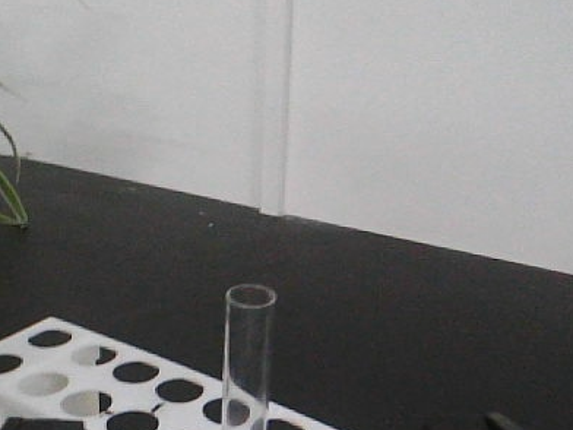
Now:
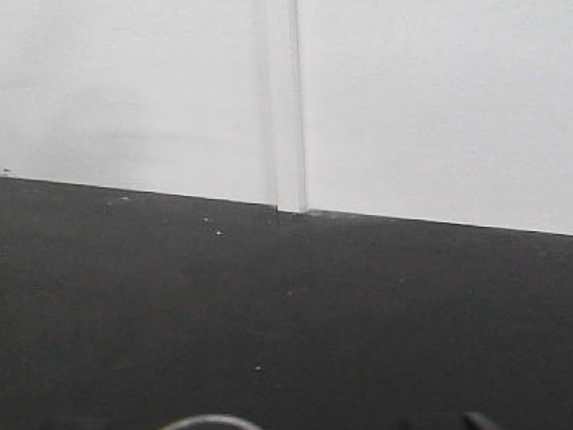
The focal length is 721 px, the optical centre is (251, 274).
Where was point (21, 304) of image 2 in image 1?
[53, 263]
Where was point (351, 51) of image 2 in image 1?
[331, 94]
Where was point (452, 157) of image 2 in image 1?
[401, 186]
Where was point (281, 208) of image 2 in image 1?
[262, 211]
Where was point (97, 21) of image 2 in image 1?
[127, 40]
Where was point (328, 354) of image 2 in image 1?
[291, 320]
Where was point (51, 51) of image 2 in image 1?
[84, 60]
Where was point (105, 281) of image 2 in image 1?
[120, 252]
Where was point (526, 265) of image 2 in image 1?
[446, 274]
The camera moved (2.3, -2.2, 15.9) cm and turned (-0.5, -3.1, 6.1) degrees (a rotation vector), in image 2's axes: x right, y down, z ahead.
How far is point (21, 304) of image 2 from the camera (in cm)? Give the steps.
In image 1: (53, 263)
Lens distortion: small
Corrected for the turn = (53, 263) rotated by (0.5, 3.1, -6.1) degrees = (94, 276)
Disparity in x = 94 − 21 = 73 px
Pixels from centre = 94 − 251 = -157 px
Depth = (focal length × move right − pixels from centre × move ahead) ÷ disparity = (721 × 2.3 − (-157) × 15.9) ÷ 73 = (1658.3 − (-2496.3)) ÷ 73 = 4154.6 ÷ 73 = 56.9 cm
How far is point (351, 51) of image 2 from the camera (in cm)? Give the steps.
In image 1: (331, 94)
Lens distortion: small
Corrected for the turn = (331, 94) rotated by (0.5, 3.1, -6.1) degrees = (351, 76)
Disparity in y = 76 − 51 = 25 px
Pixels from centre = 76 − 274 = -198 px
Depth = (focal length × move down − pixels from centre × move ahead) ÷ disparity = (721 × (-2.2) − (-198) × 15.9) ÷ 25 = (-1586.2 − (-3148.2)) ÷ 25 = 1562 ÷ 25 = 62.5 cm
